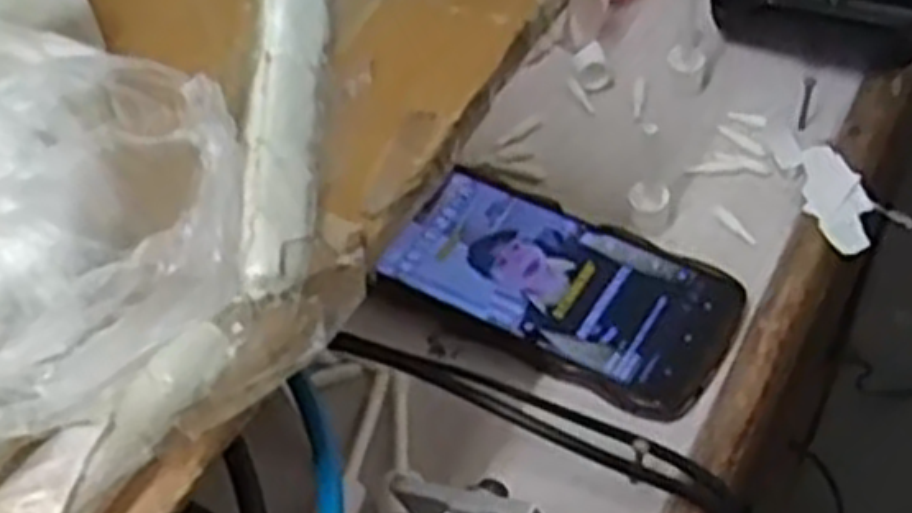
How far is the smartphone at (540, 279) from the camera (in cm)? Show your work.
Opposite edges: (413, 216), (719, 367)
Actual size across the view ≈ 15.5 cm
Size in the image = √((719 − 413)² + (367 − 216)²) = 341 px
Focal length ≈ 1200 px
Depth = focal length × actual size ÷ size in the image = 1200 × 15.5 ÷ 341 = 54.5 cm
